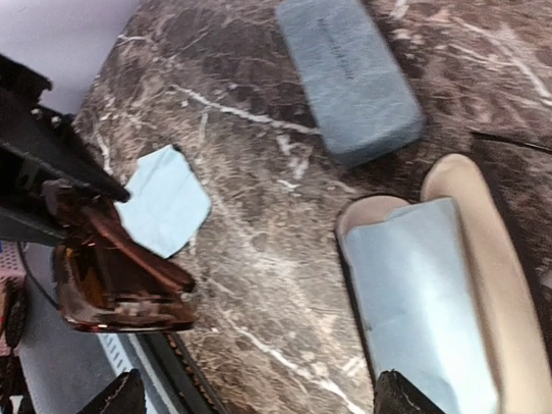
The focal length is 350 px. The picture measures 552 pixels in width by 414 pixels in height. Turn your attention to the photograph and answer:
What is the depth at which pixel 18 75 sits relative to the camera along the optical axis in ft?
0.464

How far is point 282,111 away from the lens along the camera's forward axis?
0.290 meters

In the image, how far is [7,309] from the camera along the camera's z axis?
52.6 cm

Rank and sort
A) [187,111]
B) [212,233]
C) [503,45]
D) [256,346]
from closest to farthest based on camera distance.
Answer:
[503,45] → [256,346] → [212,233] → [187,111]

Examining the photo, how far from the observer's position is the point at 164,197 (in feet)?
1.166

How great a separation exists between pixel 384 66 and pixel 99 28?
1.844 feet

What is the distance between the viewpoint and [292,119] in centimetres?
28.3

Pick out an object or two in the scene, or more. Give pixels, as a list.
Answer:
- wire glasses (538, 147)

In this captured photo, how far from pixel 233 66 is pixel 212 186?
0.126 meters

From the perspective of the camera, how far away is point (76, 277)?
9.3cm

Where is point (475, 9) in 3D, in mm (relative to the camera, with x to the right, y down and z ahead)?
(151, -148, 206)

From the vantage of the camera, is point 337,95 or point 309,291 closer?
point 337,95

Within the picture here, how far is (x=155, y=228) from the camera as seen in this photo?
35.4 cm

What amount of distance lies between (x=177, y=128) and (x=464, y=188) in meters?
0.300

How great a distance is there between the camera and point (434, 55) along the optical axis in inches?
8.71

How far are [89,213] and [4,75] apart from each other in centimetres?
9.1

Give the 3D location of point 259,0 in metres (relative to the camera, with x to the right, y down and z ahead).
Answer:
(-0.016, -0.225, 0.337)

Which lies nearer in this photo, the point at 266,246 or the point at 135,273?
the point at 135,273
